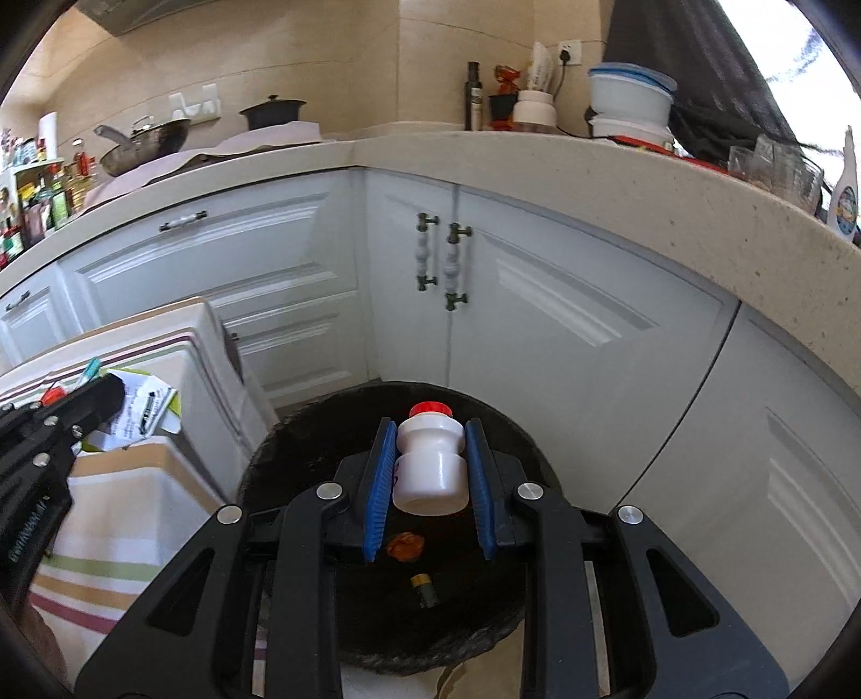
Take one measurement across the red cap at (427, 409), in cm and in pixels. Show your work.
Physical size ≈ 1.5 cm
Edge pixels: (410, 409), (450, 409)
Size in pixels = 450 - 410 = 40 px
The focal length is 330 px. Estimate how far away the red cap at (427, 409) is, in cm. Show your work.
Distance from the camera = focal length × physical size / size in pixels = 330 × 1.5 / 40 = 12.4 cm
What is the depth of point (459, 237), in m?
0.411
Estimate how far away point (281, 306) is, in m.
0.764
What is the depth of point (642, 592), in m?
0.041
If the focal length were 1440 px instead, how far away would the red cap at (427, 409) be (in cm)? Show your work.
Distance from the camera = focal length × physical size / size in pixels = 1440 × 1.5 / 40 = 54.0 cm
